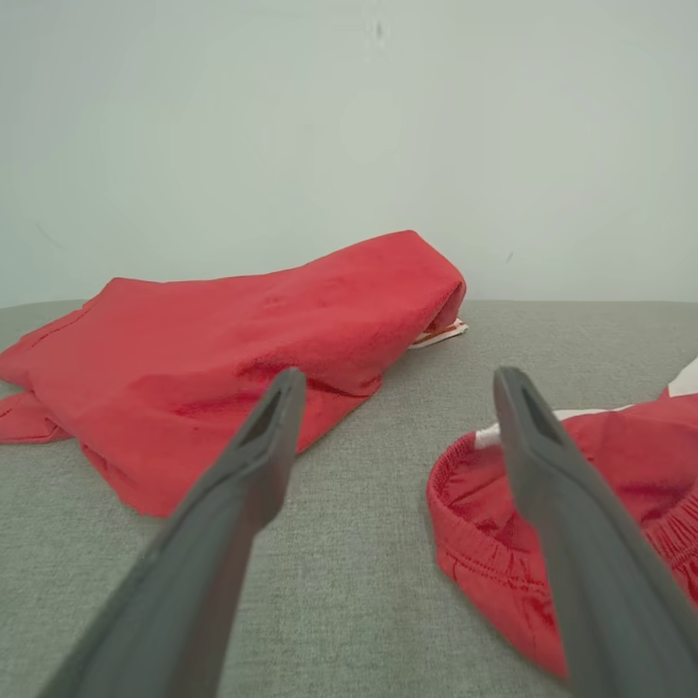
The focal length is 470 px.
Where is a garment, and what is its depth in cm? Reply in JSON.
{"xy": [144, 371], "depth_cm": 25.6}
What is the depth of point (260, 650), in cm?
18.3
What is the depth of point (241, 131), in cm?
54.7
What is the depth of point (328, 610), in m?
0.196
